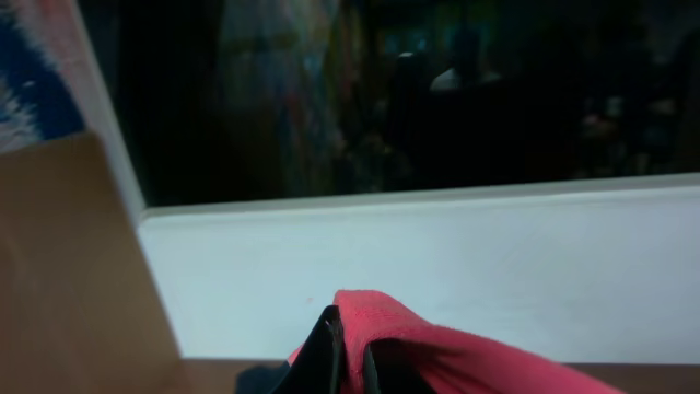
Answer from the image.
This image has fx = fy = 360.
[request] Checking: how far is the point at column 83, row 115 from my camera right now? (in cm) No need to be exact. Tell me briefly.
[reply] It's about 66 cm away.
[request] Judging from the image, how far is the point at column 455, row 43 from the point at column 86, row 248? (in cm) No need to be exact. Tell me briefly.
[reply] The distance is about 75 cm.
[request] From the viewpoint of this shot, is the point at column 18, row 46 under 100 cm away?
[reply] yes
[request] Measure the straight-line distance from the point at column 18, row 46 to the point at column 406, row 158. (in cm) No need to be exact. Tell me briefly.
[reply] They're about 67 cm apart.
